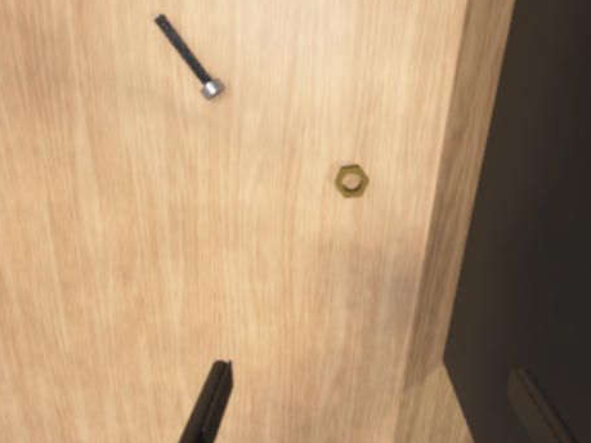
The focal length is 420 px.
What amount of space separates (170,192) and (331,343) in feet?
0.705

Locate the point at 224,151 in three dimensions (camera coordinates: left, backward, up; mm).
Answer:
(60, -365, 61)

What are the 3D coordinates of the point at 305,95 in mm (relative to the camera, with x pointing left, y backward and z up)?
(-9, -343, 103)

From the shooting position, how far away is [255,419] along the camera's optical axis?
462 mm

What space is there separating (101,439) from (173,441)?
8.3cm

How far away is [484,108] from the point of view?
3.251 ft

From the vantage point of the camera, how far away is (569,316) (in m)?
0.621

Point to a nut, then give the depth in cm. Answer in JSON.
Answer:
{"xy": [352, 191], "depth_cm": 35.7}

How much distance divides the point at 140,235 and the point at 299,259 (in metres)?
0.150

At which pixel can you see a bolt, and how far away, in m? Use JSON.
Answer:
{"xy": [189, 59], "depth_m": 0.330}

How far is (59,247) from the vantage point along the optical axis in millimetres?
410

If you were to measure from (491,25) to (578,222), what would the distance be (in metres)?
0.550

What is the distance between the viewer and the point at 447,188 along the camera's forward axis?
1.064 m

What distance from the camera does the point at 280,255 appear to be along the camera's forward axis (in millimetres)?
393

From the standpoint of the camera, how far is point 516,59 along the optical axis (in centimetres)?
87.5

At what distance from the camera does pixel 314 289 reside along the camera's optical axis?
15.83 inches
